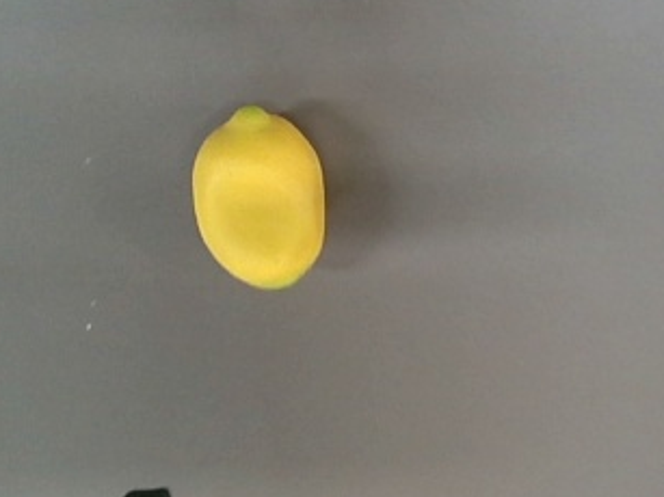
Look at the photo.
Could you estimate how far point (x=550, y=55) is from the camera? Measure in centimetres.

About 39.4cm.

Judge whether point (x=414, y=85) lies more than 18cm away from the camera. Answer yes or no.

Yes.

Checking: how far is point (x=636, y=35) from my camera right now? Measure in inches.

About 15.1in.

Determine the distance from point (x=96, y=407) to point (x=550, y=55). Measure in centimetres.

About 32.9cm.

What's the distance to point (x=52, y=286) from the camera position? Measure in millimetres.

About 495mm.

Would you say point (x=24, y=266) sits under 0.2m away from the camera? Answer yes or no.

No.

